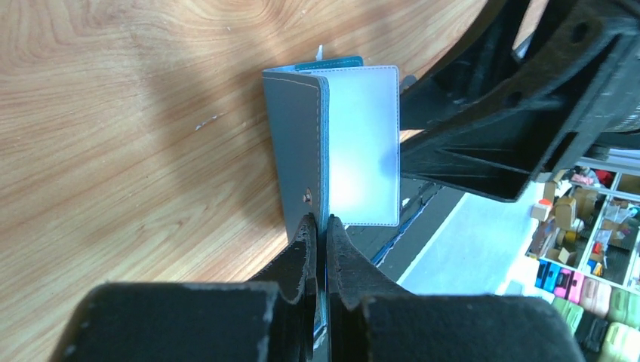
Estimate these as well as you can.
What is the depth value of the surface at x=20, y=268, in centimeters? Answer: 12 cm
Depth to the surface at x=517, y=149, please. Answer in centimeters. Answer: 17 cm
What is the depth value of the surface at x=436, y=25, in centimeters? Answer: 28 cm
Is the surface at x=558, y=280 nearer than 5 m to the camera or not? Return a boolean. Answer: true
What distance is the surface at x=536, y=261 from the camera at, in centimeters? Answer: 367 cm
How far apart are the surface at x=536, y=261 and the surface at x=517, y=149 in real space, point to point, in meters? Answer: 4.28 m
